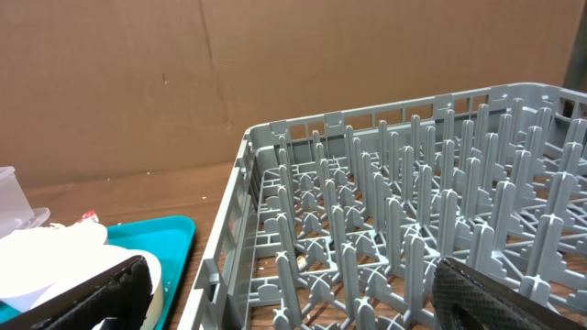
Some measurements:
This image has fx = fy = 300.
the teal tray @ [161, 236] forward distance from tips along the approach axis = 282 mm
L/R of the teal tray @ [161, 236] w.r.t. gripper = left
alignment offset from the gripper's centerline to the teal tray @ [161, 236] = left: 193 mm, down: 210 mm
